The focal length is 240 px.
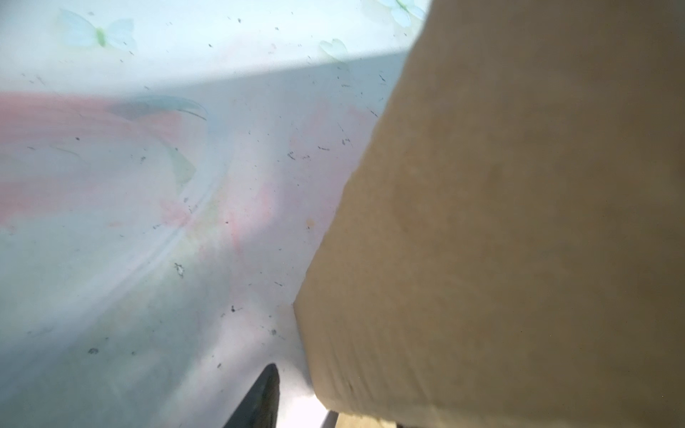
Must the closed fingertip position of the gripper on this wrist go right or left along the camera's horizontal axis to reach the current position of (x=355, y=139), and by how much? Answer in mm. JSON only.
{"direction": "right", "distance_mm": 21}

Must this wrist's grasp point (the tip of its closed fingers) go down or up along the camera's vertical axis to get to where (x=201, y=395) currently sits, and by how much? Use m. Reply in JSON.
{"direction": "down", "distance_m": 0.025}

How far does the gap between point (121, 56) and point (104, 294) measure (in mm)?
157

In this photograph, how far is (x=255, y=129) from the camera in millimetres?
189

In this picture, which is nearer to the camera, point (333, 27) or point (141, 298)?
point (141, 298)

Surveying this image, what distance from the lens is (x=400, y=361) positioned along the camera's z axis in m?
0.07

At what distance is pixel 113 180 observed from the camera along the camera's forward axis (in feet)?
0.47

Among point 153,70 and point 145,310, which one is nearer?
point 145,310

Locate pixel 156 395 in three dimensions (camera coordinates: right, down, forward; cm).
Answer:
(-8.5, 7.2, 11.6)

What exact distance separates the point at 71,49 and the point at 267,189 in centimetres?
15.2

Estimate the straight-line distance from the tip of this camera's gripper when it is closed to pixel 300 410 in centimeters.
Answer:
5.9

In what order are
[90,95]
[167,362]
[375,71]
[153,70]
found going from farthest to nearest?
[375,71]
[153,70]
[90,95]
[167,362]

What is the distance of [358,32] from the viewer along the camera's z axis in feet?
0.95

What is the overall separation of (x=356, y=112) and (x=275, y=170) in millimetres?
109

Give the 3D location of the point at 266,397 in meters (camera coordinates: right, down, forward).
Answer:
(-0.021, 0.048, 0.075)

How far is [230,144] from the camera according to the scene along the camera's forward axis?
0.18 metres

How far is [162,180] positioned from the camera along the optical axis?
5.96 inches

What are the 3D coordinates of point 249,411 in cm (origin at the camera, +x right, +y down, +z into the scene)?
(-2.4, 4.8, 7.0)

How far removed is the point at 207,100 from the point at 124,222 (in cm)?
10.2

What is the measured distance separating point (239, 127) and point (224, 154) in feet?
0.09

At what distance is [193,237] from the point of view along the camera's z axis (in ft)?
0.48

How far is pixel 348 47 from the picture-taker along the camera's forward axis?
272 mm

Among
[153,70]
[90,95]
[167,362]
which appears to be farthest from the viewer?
[153,70]

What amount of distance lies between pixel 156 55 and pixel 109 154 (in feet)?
0.29

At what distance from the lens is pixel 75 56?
160mm

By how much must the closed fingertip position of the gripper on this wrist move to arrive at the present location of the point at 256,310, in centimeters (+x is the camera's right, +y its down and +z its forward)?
(-4.5, -0.8, 5.0)

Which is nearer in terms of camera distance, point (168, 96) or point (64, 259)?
point (64, 259)
